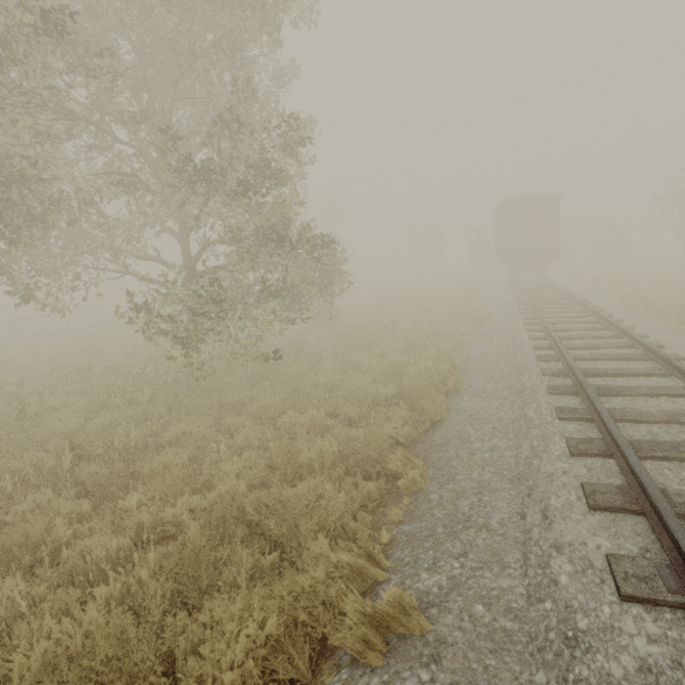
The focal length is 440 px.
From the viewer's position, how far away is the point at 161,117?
36.8 feet

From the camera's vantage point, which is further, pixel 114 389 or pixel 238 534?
pixel 114 389

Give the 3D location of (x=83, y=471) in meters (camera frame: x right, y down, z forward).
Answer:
(-3.58, 1.79, 6.25)

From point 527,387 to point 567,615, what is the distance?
4783 millimetres

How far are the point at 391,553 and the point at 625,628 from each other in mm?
1862

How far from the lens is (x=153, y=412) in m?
9.02

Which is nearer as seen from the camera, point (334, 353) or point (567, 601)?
point (567, 601)

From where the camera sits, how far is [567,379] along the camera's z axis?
288 inches

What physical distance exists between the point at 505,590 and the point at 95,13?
11.5 m

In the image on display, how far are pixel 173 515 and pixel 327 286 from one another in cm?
879

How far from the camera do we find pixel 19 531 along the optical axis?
4.72 metres

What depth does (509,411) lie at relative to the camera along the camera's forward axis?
6594mm

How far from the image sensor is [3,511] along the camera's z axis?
5693mm

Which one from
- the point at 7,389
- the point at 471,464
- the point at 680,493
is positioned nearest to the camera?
the point at 680,493

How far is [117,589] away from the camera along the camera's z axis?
3.72 metres

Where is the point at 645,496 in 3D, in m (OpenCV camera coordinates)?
(2.63, 1.33, 3.72)

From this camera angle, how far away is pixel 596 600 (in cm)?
284

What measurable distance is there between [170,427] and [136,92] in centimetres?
819

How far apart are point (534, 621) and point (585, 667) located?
460 mm

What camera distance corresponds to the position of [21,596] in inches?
161

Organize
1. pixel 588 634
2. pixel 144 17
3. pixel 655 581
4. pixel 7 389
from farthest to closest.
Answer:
1. pixel 7 389
2. pixel 144 17
3. pixel 655 581
4. pixel 588 634

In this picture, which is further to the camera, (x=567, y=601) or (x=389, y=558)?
(x=389, y=558)

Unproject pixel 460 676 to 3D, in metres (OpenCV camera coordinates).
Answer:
(0.71, 1.98, 2.61)
